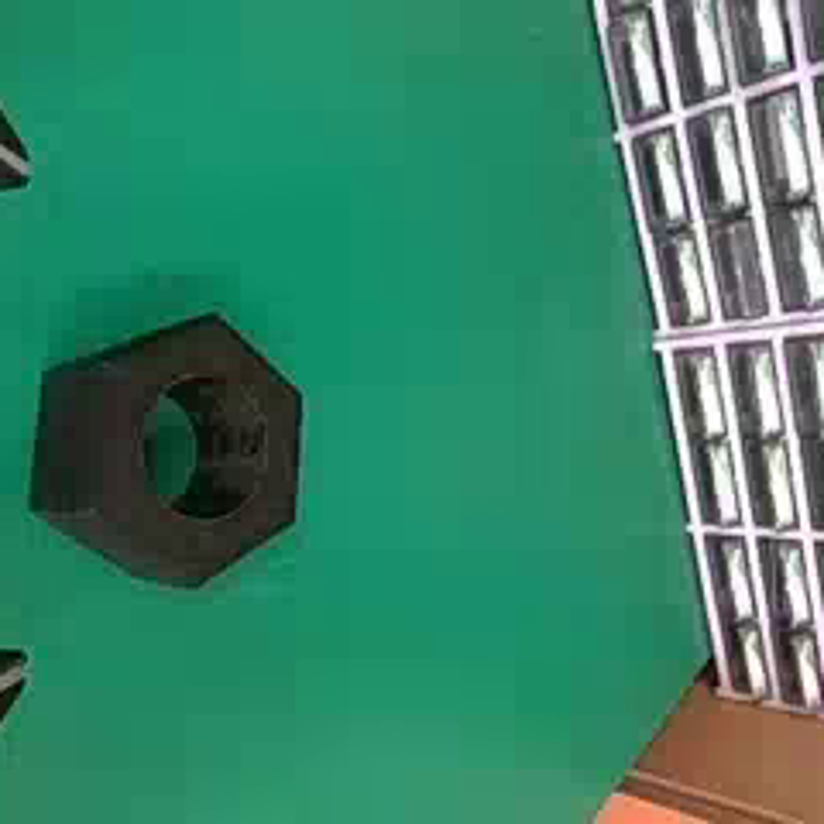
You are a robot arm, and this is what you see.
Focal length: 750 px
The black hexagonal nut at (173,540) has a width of 9 centimetres.
